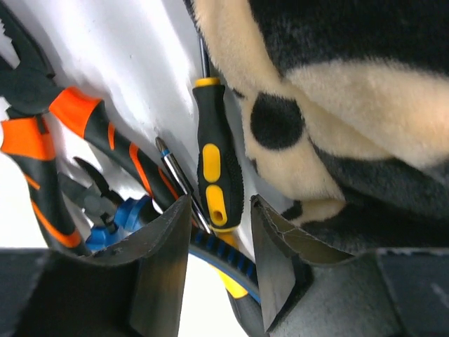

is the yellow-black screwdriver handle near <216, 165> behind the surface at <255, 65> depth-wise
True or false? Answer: True.
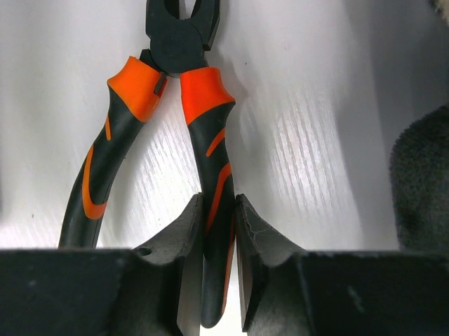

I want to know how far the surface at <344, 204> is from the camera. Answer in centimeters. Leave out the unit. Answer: 16
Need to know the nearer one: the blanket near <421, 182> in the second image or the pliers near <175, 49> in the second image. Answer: blanket
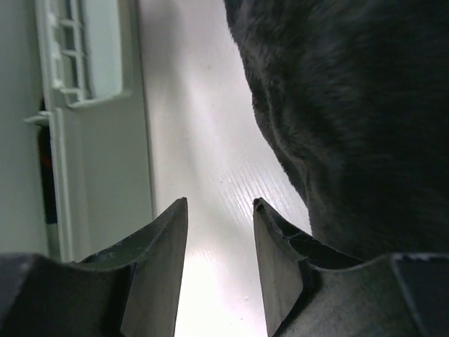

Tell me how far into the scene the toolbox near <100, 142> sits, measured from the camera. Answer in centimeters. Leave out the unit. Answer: 22
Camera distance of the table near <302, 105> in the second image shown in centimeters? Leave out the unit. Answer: 14
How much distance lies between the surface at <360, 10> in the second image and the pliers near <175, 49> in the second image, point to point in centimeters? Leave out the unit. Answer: 9
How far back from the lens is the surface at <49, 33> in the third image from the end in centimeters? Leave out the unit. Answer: 16
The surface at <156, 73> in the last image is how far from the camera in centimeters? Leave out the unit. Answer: 28
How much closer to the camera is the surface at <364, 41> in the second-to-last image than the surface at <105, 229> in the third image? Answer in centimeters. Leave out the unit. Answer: 9
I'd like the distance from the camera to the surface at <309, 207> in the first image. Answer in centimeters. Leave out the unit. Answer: 14
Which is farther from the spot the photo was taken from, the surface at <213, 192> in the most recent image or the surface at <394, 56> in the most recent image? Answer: surface at <213, 192> in the most recent image
